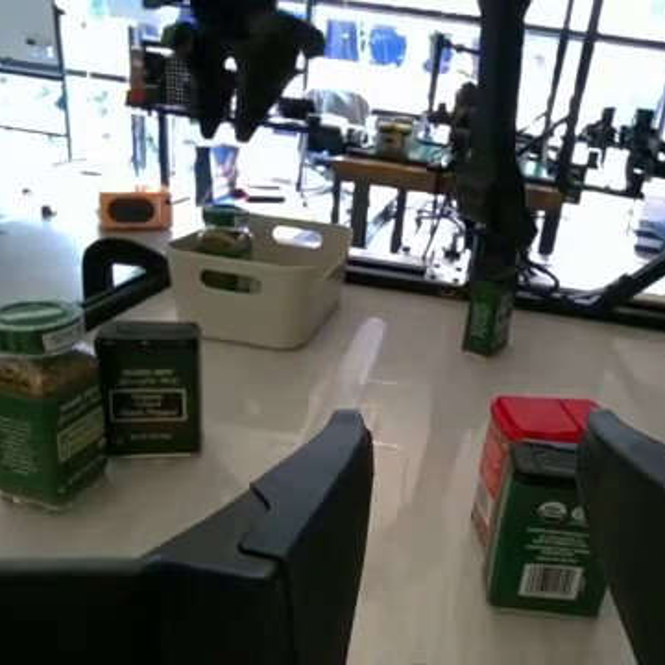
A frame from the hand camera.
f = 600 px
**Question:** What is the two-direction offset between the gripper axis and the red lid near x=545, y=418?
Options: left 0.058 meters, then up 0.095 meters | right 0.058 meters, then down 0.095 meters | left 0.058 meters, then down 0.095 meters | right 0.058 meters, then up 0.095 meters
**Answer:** right 0.058 meters, then down 0.095 meters

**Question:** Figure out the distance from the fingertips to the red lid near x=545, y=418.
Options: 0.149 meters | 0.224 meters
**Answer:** 0.224 meters

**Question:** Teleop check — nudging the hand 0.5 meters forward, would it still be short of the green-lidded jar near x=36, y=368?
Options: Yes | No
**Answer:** No

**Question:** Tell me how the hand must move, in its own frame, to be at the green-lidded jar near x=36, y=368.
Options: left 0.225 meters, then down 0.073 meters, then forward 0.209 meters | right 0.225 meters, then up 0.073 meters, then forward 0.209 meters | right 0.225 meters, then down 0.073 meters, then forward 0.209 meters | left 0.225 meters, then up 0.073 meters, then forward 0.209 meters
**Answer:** left 0.225 meters, then down 0.073 meters, then forward 0.209 meters

